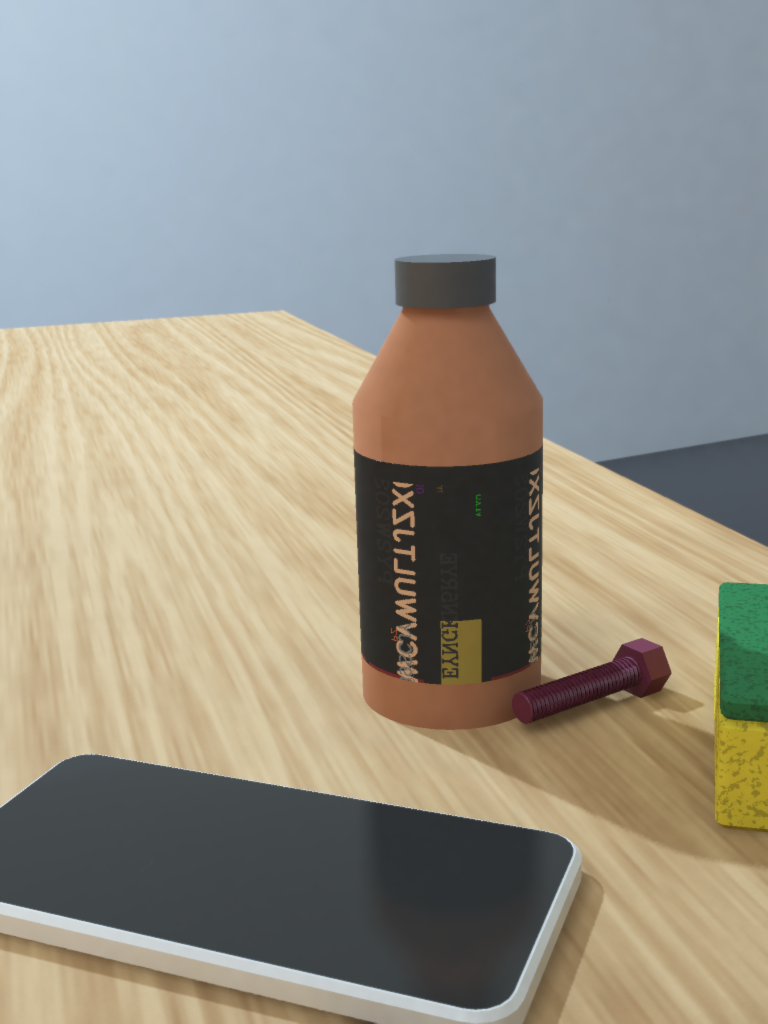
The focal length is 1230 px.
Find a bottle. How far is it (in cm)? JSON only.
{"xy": [448, 505], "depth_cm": 35.4}
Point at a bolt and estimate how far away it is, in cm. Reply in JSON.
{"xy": [625, 673], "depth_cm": 38.5}
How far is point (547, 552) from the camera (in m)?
0.536
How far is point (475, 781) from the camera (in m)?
0.343
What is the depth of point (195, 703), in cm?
39.7
